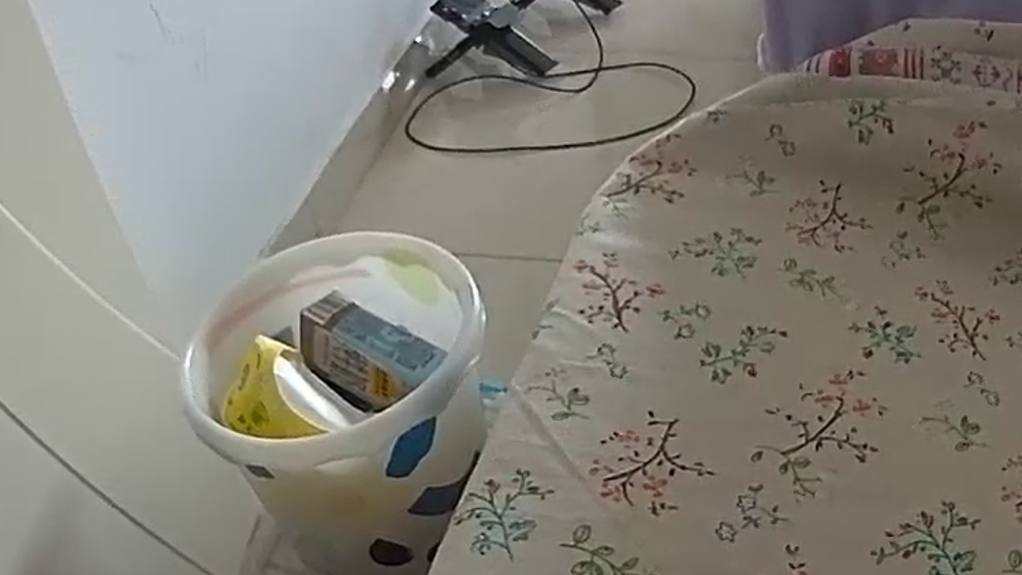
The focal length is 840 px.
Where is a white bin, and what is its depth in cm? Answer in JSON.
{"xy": [368, 497], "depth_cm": 48.3}
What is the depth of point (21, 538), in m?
0.450
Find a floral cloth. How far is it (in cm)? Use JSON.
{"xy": [1004, 343], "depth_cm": 42.3}
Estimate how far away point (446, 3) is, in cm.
133.0
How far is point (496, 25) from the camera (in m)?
1.324
